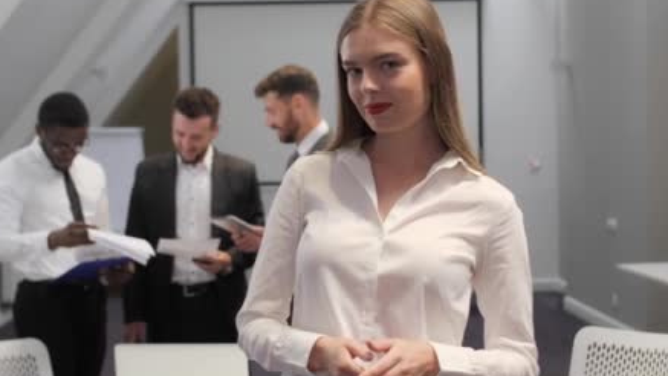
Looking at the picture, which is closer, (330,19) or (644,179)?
(644,179)

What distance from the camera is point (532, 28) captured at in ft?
32.1

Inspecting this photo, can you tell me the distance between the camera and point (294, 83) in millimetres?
3556

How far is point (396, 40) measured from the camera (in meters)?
1.36

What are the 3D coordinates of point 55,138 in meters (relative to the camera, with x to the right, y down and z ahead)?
(-0.96, -0.17, 3.39)

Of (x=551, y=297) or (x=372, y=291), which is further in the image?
(x=551, y=297)

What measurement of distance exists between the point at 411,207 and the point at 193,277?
2.17m

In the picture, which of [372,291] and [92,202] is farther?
[92,202]

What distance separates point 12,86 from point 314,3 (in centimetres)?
427

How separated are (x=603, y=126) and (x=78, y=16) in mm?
4010

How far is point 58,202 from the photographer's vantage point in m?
3.51

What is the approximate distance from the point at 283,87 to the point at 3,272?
5.20m

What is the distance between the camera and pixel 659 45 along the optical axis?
6.56 meters

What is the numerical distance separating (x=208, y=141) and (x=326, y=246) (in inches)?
85.4

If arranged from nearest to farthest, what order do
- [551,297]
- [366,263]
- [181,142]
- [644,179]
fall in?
[366,263], [181,142], [644,179], [551,297]

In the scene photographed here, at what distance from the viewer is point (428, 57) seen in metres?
1.38

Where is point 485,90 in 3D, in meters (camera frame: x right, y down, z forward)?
(1.48, -0.95, 9.75)

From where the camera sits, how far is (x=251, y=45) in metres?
9.29

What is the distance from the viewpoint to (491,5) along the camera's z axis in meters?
9.76

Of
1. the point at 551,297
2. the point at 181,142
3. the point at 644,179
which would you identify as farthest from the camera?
the point at 551,297

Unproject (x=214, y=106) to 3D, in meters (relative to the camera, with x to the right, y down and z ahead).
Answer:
(-0.42, -0.29, 3.47)

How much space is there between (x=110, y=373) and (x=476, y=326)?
9.23 ft

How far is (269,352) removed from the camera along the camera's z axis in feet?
4.64
